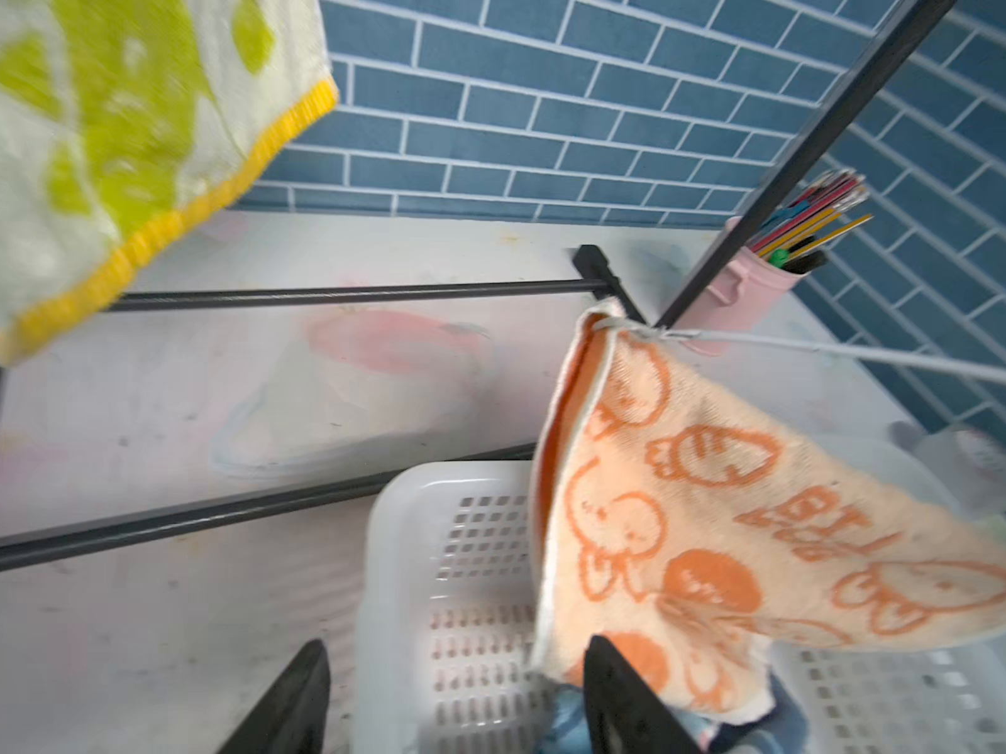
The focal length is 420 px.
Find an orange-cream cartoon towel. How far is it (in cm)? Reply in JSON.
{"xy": [715, 543], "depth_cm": 21.0}
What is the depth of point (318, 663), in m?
0.09
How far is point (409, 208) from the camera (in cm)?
53.5
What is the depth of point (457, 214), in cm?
56.5
